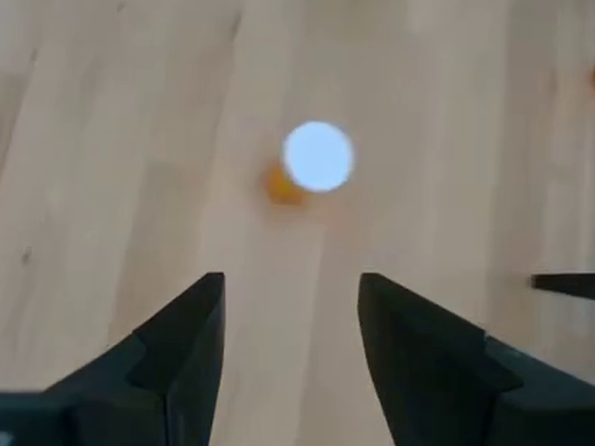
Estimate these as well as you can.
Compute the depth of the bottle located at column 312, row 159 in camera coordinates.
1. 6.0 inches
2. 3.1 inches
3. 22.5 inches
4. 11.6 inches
4
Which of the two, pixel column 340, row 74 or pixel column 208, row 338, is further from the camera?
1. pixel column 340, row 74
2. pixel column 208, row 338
1
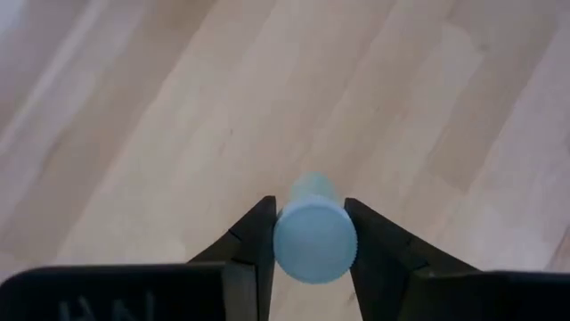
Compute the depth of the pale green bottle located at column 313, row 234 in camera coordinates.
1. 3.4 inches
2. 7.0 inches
1
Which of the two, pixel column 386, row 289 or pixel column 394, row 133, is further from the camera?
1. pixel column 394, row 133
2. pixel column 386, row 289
1
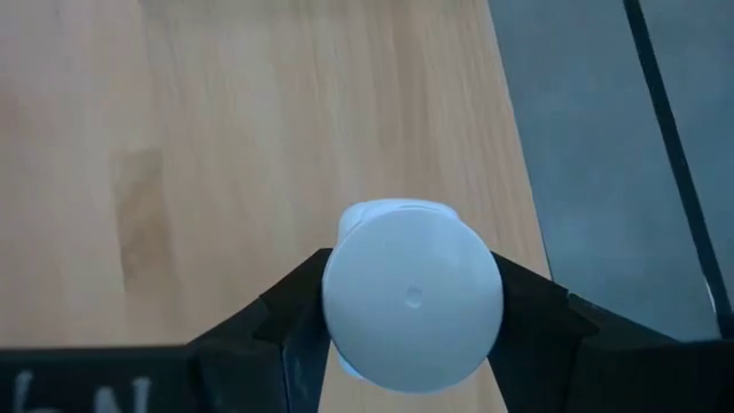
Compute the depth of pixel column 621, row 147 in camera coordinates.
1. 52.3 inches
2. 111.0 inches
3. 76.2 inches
1
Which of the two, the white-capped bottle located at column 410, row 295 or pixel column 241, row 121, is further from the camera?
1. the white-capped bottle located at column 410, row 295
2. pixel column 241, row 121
2
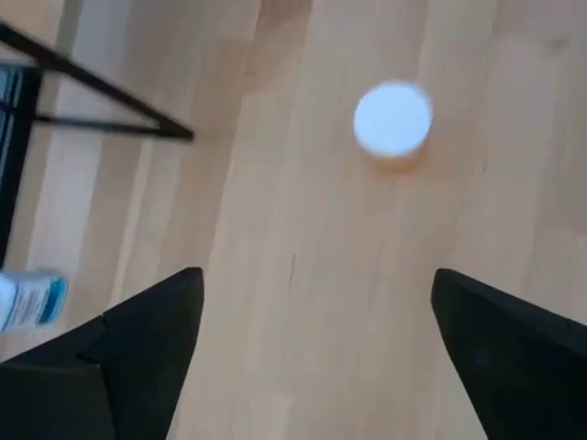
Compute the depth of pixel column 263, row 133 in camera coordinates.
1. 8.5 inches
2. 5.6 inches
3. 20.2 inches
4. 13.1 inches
4
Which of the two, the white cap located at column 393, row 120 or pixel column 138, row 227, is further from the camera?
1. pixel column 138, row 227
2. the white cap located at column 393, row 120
1
